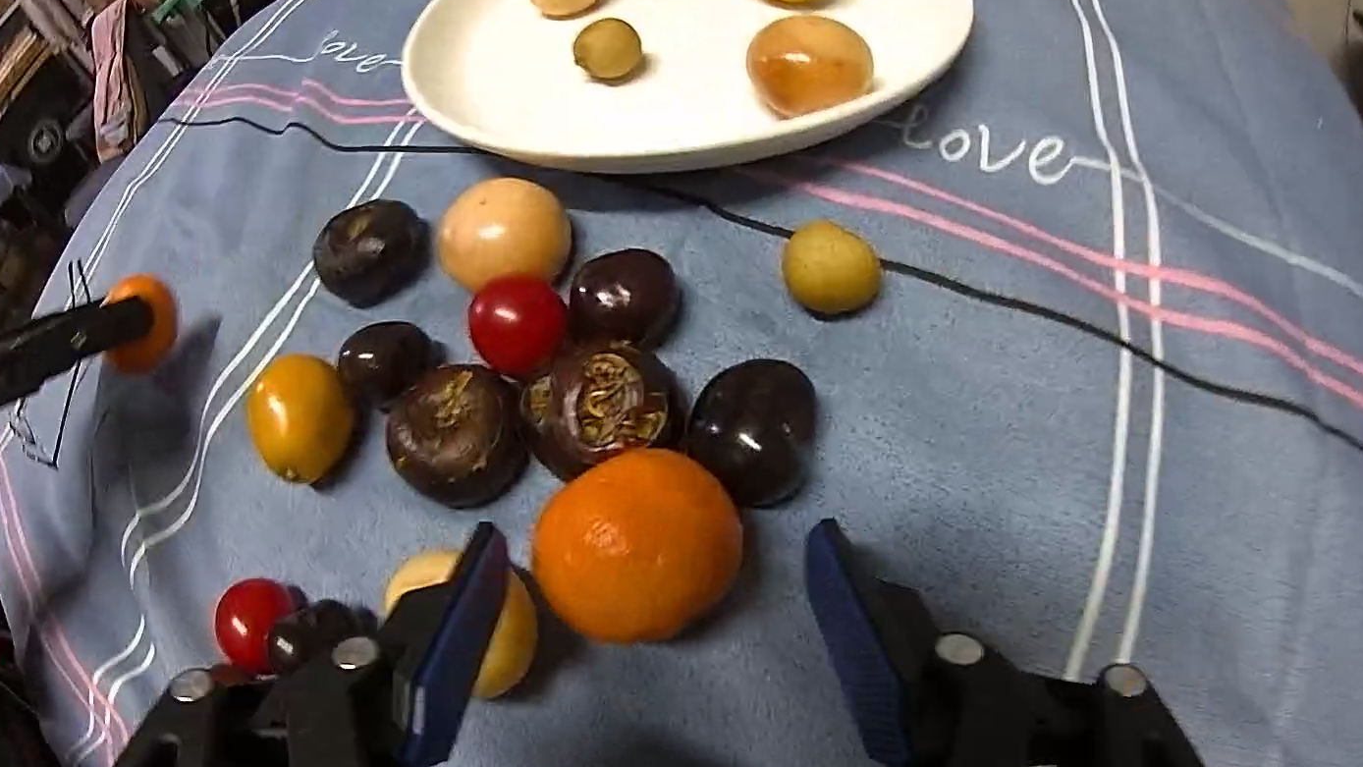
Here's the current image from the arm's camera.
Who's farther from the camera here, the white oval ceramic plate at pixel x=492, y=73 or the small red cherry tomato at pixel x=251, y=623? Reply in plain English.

Looks like the white oval ceramic plate.

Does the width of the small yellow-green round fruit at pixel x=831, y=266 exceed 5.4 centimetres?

no

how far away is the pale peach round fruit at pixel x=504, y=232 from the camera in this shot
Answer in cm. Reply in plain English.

18.1 centimetres.

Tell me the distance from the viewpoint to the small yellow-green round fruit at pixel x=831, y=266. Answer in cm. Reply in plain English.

That's 15.9 centimetres.

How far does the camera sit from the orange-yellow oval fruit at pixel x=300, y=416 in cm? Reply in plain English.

The orange-yellow oval fruit at pixel x=300, y=416 sits about 16.5 centimetres away.

